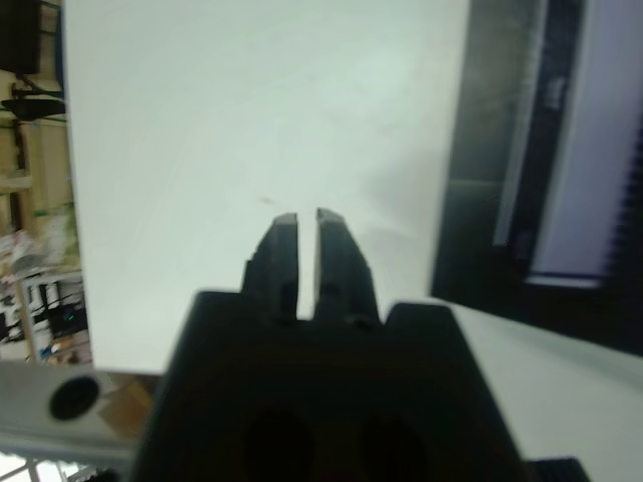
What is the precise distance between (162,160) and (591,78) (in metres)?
0.272

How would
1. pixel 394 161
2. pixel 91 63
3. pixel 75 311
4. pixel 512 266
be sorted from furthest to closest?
1. pixel 75 311
2. pixel 91 63
3. pixel 394 161
4. pixel 512 266

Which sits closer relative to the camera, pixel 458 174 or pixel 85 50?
pixel 458 174

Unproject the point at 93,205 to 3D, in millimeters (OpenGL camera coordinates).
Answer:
(-304, 54, -428)

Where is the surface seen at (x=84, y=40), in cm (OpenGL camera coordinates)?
(-28.0, 25.8, -37.1)

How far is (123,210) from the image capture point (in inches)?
13.60

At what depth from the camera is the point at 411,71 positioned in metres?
0.107

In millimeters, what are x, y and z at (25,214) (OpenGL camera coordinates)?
(-1763, 178, -1850)

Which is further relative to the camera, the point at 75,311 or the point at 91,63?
the point at 75,311

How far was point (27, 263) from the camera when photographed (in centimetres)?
189.6

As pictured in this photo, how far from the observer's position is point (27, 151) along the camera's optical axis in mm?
1772

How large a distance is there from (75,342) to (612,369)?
183.04 inches

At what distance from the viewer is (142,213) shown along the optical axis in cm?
30.6

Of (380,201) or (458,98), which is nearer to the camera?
(458,98)

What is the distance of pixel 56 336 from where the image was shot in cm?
334.0

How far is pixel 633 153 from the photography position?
0.233 ft

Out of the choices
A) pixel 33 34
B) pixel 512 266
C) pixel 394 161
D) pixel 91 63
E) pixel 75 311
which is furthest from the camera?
pixel 75 311

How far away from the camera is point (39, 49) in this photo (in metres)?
1.629

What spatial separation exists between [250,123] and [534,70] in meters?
0.134

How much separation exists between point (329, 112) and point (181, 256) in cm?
18.5

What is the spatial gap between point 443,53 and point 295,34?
0.076 meters

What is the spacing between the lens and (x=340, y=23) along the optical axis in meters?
0.125

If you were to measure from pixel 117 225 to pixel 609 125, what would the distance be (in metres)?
0.430
